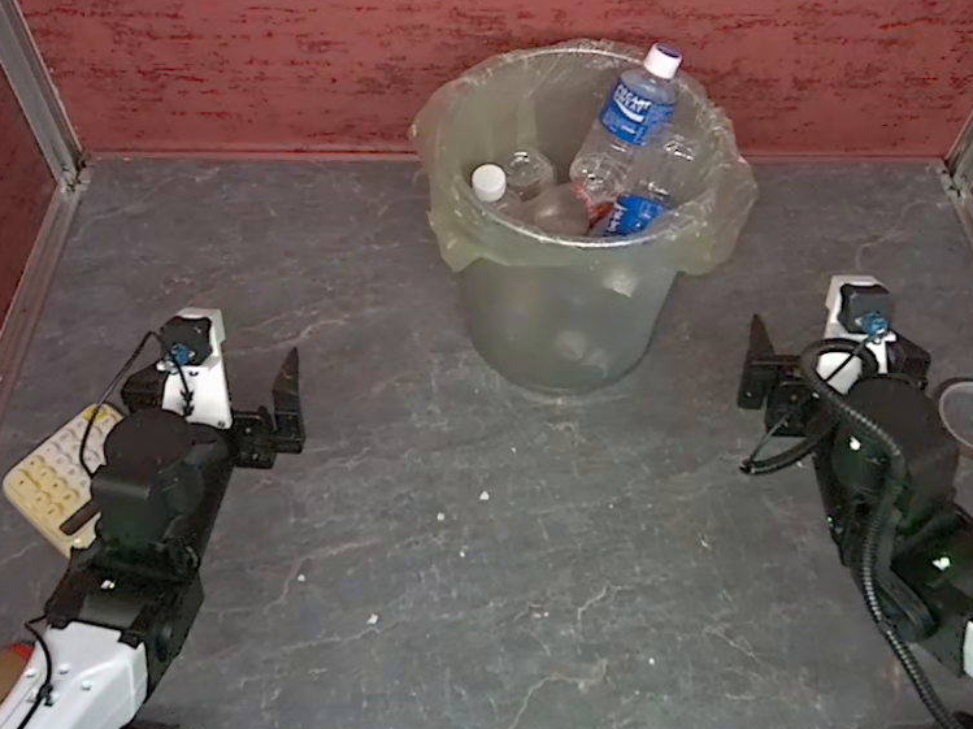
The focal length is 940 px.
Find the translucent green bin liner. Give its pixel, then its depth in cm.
(570, 148), 97.0 cm
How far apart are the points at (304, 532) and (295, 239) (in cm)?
37.8
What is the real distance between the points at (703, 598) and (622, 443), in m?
0.173
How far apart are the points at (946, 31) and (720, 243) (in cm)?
45.8
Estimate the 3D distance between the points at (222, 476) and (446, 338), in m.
0.396
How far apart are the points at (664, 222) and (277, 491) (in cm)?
47.5
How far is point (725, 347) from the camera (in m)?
1.061
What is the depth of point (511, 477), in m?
0.957
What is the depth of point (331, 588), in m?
0.893
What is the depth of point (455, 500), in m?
0.945
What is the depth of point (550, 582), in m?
0.893
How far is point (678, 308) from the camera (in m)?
1.097
